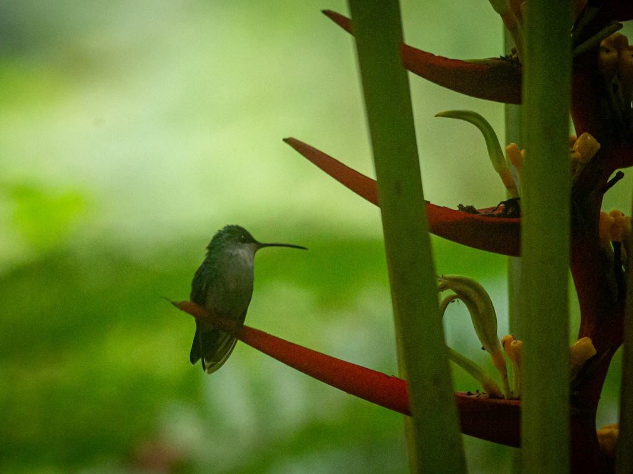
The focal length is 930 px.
The camera is separated from the curved red bract at pixel 435,214 by 414 mm.
Comparing the hummingbird at pixel 223,290 and pixel 59,16, the smaller distance from the camera belongs to the hummingbird at pixel 223,290.
The range from the camera to pixel 349,268 is 657 mm.
